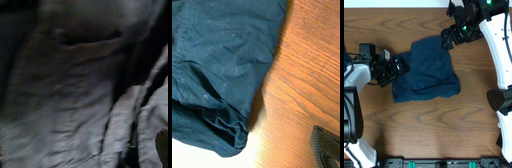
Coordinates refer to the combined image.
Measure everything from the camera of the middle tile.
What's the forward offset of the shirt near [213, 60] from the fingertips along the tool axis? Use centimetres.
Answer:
21.8 centimetres
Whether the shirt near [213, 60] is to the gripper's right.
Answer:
no
